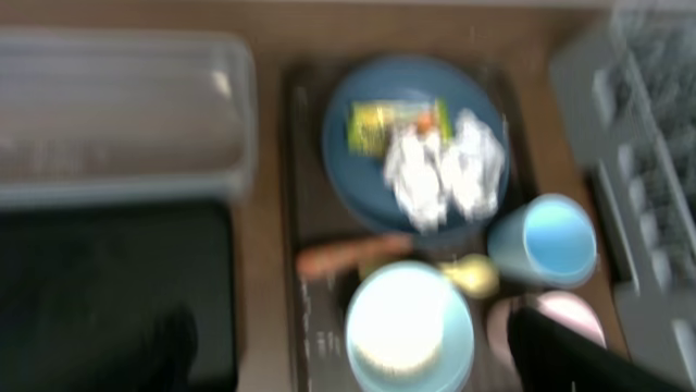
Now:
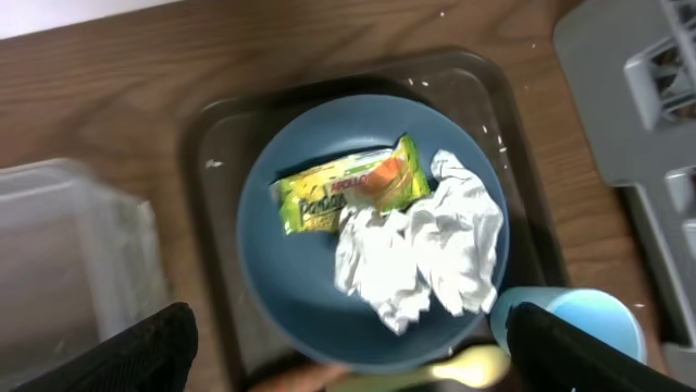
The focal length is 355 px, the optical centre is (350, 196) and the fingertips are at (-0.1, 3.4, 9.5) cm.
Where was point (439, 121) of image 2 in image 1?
[467, 87]
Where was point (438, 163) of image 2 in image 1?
[461, 120]
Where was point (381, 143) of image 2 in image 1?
[422, 97]
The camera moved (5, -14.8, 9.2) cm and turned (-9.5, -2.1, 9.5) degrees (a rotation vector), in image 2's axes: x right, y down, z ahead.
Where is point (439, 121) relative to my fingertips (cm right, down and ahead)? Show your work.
In image 1: (467, 87)
Lens distortion: small
With the camera's turn undone = (467, 87) rotated by (9.5, 2.1, -9.5) degrees = (464, -4)
Shift in y = -4 - 121 = -125 px
Pixels from centre = -4 - 196 = -200 px
Depth = (focal length * move down - pixels from centre * move ahead) / shift = (355 * (-14.8) - (-200) * 9.2) / (-125) = (-5254 - (-1840)) / (-125) = -3414 / (-125) = 27.3 cm
Right of the camera = (x - centre x) * depth / focal length = (439 - 350) * 27.3 / 355 = 6.8 cm
Down from the camera = (y - centre y) * depth / focal length = (121 - 196) * 27.3 / 355 = -5.8 cm
From the fingertips = (right, down, depth) - fingertips = (6.8, -5.8, 27.3) - (-0.1, 3.4, 9.5) = (6.9, -9.2, 17.8) cm
Is that point where the fingertips would close? no
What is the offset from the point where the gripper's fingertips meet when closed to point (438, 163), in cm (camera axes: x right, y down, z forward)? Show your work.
In image 1: (461, 120)
Lens distortion: small
With the camera's turn undone = (461, 120) rotated by (9.5, 2.1, -9.5) degrees = (462, 34)
Shift in y = 34 - 163 = -129 px
Pixels from centre = 34 - 196 = -162 px
Depth = (focal length * move down - pixels from centre * move ahead) / shift = (355 * (-14.8) - (-162) * 9.2) / (-129) = (-5254 - (-1490.4)) / (-129) = -3763.6 / (-129) = 29.2 cm
Right of the camera = (x - centre x) * depth / focal length = (438 - 350) * 29.2 / 355 = 7.2 cm
Down from the camera = (y - centre y) * depth / focal length = (163 - 196) * 29.2 / 355 = -2.7 cm
From the fingertips = (right, down, depth) - fingertips = (7.2, -2.7, 29.2) - (-0.1, 3.4, 9.5) = (7.3, -6.1, 19.7) cm
Is that point where the fingertips would close? no
